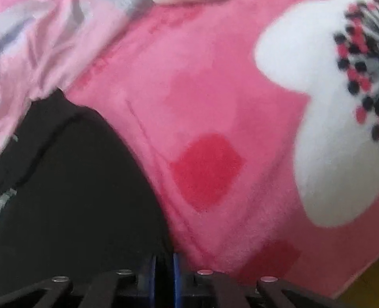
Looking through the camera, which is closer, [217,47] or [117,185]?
[117,185]

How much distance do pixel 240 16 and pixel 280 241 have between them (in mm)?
235

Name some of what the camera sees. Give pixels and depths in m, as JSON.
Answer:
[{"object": "crumpled pink sheet", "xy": [22, 36], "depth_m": 0.645}, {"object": "black garment", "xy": [73, 194], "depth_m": 0.266}]

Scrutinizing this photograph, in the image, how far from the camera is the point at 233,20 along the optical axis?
0.971 ft

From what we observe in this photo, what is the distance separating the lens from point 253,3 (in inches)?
11.79

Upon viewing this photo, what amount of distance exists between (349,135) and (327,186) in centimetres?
3.7

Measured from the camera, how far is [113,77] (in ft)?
1.42

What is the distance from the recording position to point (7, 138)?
0.62m

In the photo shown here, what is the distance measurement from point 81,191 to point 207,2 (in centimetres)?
31.9

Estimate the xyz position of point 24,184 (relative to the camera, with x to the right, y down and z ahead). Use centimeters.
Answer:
(-23.7, 3.9, 37.8)

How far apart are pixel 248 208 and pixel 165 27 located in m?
0.37

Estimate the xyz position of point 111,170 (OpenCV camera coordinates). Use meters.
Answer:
(-0.065, 0.013, 0.243)

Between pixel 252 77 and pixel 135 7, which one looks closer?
pixel 252 77

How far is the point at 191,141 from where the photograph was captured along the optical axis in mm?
205

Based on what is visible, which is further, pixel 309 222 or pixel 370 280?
pixel 370 280

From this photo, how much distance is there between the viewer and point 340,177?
17.6 cm

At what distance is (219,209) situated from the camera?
17.7 cm

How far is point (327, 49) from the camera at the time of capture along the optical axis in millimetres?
186
